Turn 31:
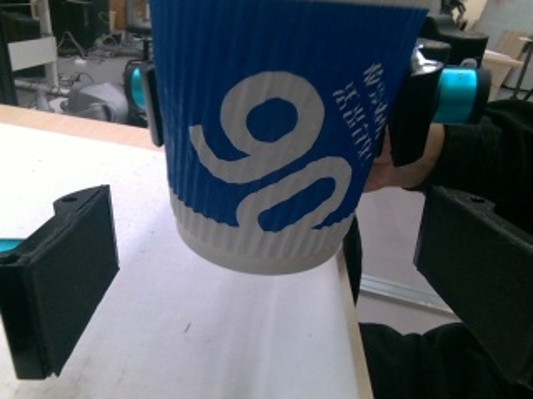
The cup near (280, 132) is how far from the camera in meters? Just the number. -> 0.063
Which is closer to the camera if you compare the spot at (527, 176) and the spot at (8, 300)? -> spot at (8, 300)
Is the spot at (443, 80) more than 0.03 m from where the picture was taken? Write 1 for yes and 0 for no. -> 1
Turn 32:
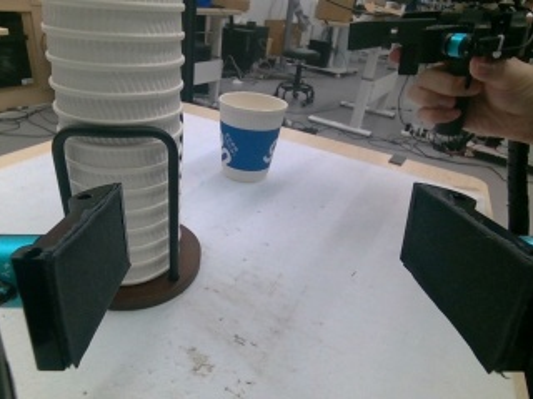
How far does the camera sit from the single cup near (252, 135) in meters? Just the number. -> 0.400
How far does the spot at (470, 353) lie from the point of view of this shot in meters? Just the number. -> 0.259
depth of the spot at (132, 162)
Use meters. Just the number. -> 0.205
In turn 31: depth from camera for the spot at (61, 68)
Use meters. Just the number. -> 2.792
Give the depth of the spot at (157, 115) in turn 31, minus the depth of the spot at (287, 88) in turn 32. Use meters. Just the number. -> -3.310
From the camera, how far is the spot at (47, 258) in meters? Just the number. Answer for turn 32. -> 0.061
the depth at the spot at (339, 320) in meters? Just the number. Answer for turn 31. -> 0.276
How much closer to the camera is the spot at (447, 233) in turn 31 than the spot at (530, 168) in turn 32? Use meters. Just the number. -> 2.309
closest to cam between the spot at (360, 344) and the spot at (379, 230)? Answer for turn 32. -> spot at (360, 344)
